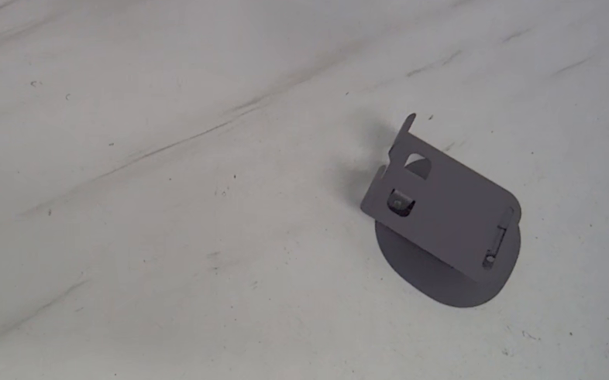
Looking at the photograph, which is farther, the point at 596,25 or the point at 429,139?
the point at 596,25

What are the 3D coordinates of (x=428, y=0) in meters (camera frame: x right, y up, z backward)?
(0.074, 0.114, -0.399)

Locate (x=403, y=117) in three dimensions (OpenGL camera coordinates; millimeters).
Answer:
(55, 39, -354)

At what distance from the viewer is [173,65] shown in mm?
317

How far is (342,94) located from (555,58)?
0.496 feet

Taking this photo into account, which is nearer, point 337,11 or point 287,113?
point 287,113

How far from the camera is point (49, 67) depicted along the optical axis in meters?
0.291

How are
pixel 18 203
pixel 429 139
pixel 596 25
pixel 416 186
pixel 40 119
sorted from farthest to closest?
pixel 596 25 > pixel 429 139 > pixel 416 186 > pixel 40 119 > pixel 18 203

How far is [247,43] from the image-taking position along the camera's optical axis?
0.340 metres

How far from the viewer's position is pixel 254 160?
309 mm

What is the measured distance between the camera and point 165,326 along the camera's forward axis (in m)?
0.254

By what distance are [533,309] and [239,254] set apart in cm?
16.7

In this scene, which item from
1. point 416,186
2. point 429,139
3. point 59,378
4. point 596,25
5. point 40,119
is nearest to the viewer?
point 59,378

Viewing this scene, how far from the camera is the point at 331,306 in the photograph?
289 mm

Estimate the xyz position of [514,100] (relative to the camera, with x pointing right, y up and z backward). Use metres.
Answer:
(0.124, 0.049, -0.386)

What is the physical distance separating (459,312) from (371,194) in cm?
7.7

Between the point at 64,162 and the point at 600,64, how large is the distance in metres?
0.352

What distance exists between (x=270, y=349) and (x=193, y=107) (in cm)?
13.8

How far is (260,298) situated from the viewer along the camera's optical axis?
0.910ft

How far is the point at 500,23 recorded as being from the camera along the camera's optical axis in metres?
0.409

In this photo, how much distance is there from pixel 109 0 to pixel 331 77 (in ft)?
0.471

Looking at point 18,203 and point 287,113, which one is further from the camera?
point 287,113

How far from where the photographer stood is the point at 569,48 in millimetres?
418
